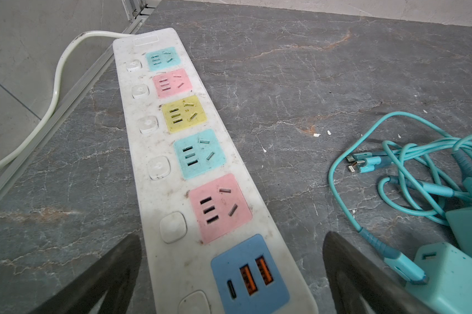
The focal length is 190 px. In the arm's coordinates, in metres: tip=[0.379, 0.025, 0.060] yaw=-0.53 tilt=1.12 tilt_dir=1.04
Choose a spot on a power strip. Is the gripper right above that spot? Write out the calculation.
Power strip: pixel (222, 263)
Going straight down, the gripper lands at: (231, 255)
Offset right in the picture ≈ -0.005 m
Offset up in the picture ≈ -0.004 m
Picture right, in the arm's axes = (cos(yaw), sin(yaw)) = (cos(-0.53), sin(-0.53)) = (0.863, -0.506)
Picture up, in the arm's axes = (-sin(yaw), cos(yaw)) = (0.506, 0.863)
Move = offset right · picture right + offset up · picture up = -0.005 · (0.863, -0.506) + (-0.004) · (0.506, 0.863) = (-0.006, -0.001) m
Goal = tip + move = (0.379, 0.025) + (-0.006, -0.001) = (0.373, 0.024) m
Length of the move = √((-0.006)² + (-0.001)²) = 0.006 m
Lined up (within 0.02 m)? 0.006 < 0.02, so yes
